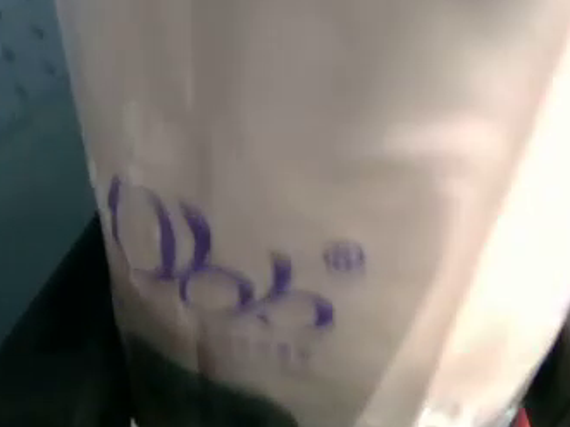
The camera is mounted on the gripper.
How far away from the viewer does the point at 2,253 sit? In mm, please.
281 millimeters
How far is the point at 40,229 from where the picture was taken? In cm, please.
29.5 centimeters
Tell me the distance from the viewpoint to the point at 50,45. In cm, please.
36.3 centimeters
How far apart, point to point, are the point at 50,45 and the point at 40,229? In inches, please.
5.5 inches
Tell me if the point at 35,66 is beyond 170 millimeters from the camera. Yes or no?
yes
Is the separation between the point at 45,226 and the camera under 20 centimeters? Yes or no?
no
